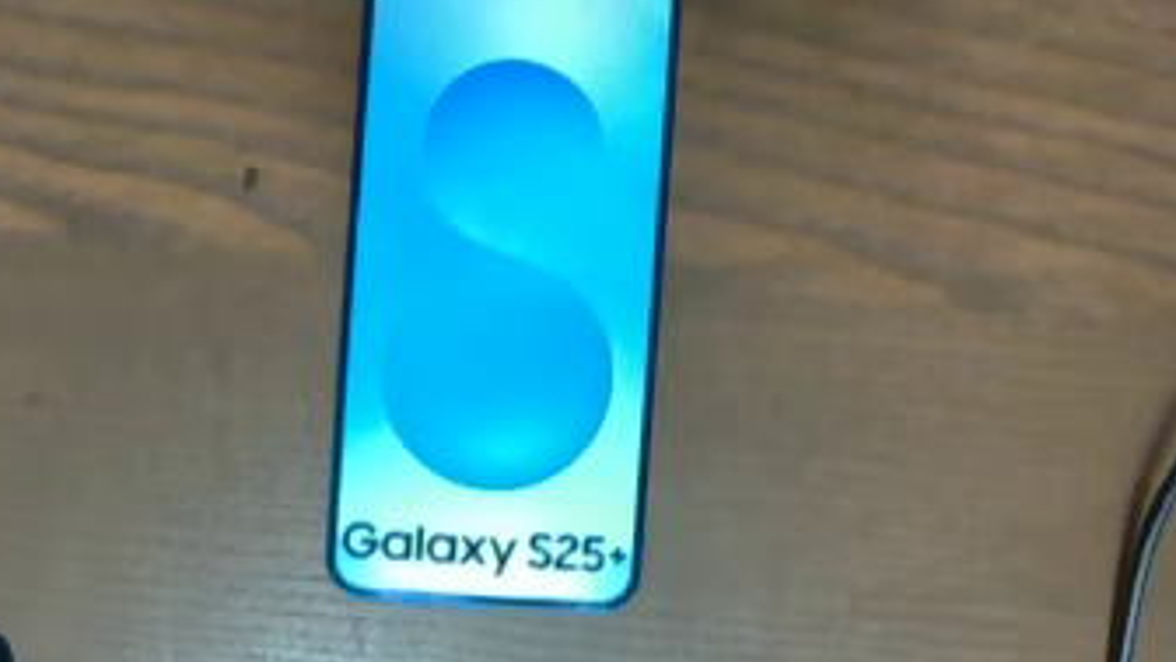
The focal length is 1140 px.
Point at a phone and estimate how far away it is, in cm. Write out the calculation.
Pixel: (512, 169)
Edge pixels: (347, 263), (661, 285)
Size in pixels = sqrt((661 - 347)^2 + (285 - 263)^2) = 315 px
True size: about 7.5 cm
Distance from the camera = focal length * true size / size in pixels = 1140 * 7.5 / 315 = 27.1 cm
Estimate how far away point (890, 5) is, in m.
0.288
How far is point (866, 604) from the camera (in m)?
0.289
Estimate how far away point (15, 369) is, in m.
0.272
